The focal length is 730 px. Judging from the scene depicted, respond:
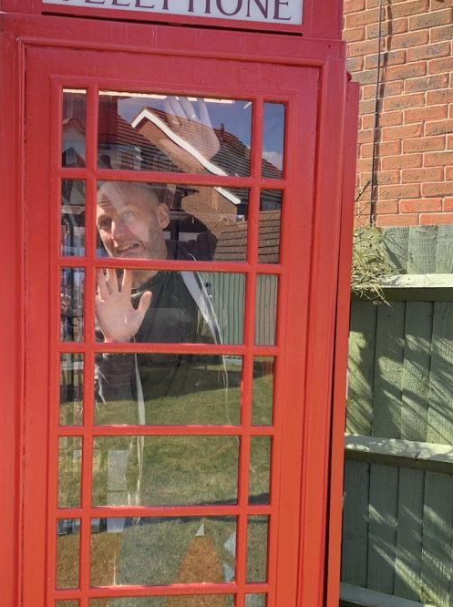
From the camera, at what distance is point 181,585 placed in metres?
2.31

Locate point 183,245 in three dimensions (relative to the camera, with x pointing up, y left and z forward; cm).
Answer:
(17, 13, 221)

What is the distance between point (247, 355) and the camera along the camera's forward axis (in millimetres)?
2242

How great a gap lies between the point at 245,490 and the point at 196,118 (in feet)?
3.78

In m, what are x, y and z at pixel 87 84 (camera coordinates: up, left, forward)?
(0.62, 0.40, 2.12)

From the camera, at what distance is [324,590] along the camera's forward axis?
8.10 feet

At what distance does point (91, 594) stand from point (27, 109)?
1483 millimetres

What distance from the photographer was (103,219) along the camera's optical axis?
2.16m

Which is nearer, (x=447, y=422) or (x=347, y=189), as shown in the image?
(x=347, y=189)

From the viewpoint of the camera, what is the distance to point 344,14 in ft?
14.7

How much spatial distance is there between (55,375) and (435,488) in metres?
2.03

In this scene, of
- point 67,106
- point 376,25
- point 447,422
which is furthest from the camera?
point 376,25

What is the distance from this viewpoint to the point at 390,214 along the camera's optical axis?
4.23 m

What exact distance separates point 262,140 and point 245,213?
8.6 inches

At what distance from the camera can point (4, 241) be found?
6.96 feet

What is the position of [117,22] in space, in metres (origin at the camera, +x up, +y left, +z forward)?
(0.80, 0.31, 2.14)

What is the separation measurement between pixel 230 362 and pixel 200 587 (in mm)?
758

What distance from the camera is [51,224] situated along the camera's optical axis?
213cm

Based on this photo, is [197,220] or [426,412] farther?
[426,412]

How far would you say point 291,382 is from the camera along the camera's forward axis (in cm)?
228

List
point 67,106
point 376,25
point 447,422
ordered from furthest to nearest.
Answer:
point 376,25 > point 447,422 > point 67,106

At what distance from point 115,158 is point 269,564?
4.48ft
